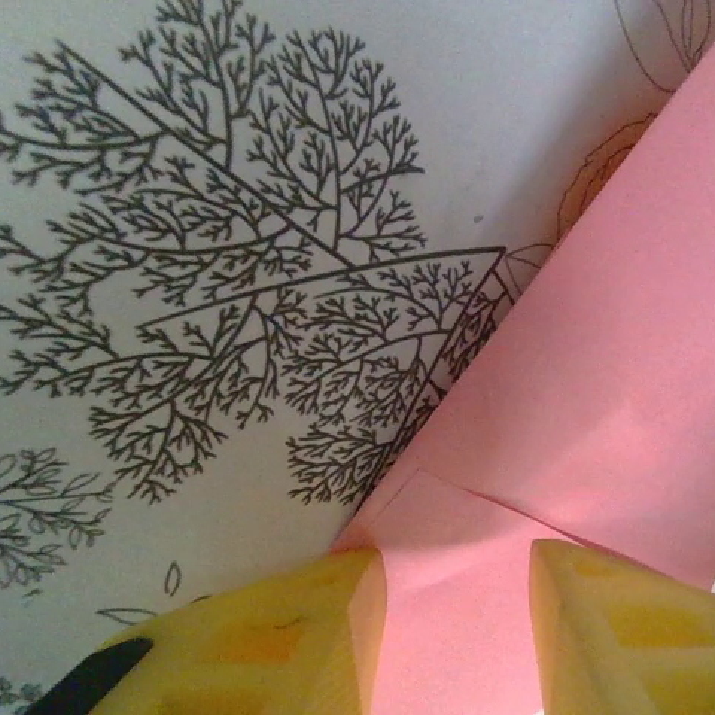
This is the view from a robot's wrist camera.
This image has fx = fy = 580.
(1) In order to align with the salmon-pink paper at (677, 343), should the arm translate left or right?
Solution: Right.
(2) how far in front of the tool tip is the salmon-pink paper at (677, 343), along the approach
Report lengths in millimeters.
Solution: Around 25 mm to go.
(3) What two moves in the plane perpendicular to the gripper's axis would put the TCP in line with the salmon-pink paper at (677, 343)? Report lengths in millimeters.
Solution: Shift 40 mm right and 29 mm up.
